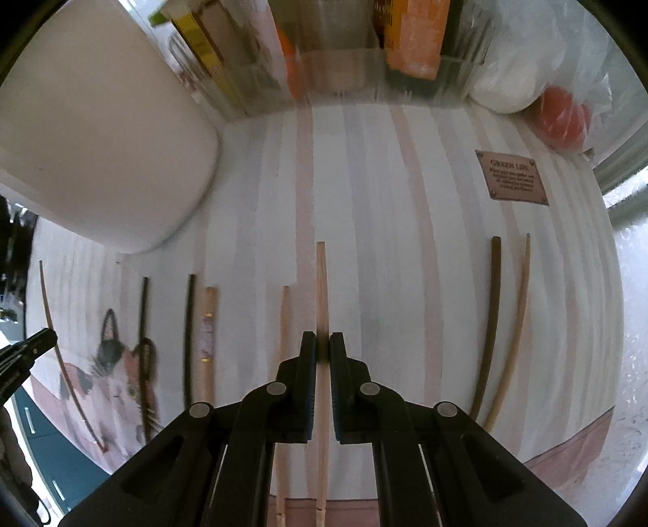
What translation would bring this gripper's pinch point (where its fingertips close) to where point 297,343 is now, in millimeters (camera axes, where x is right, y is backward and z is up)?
(-18, -27, -7)

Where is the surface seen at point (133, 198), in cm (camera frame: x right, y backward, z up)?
(-12.7, -12.6, 5.1)

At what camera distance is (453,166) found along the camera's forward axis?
0.163 m

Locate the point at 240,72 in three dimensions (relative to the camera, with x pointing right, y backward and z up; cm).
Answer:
(-7.5, -16.0, 18.1)

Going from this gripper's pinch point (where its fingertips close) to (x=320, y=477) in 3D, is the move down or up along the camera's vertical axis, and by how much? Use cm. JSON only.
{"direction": "down", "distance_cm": 10.5}

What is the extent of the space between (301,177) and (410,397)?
6.69 inches

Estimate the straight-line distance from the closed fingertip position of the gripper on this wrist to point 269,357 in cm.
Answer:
4.9

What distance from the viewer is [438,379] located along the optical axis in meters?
0.142

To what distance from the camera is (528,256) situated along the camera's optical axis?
0.477ft

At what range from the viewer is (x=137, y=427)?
15.8 centimetres

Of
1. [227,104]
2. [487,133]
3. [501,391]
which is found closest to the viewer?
[501,391]

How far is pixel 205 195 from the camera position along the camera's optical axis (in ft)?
0.601

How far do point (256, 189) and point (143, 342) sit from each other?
0.161 meters

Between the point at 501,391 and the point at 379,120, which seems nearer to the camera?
the point at 501,391

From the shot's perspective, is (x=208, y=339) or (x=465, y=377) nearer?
(x=465, y=377)

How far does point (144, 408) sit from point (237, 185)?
0.214 m

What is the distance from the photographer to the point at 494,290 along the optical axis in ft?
0.479

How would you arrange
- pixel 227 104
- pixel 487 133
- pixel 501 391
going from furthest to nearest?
pixel 227 104 > pixel 487 133 > pixel 501 391

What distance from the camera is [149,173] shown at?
125 mm

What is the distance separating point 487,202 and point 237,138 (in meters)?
0.213

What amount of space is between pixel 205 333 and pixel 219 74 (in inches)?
8.64

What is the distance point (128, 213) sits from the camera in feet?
0.428

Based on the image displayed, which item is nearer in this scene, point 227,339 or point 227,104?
point 227,339

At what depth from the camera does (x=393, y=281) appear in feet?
0.511

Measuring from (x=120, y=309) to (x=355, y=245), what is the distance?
219 mm

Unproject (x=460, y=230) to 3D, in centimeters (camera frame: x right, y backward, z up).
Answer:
(9.5, -15.5, 3.1)

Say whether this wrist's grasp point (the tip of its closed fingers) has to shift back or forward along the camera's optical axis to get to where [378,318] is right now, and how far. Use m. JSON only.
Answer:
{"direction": "forward", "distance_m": 0.024}
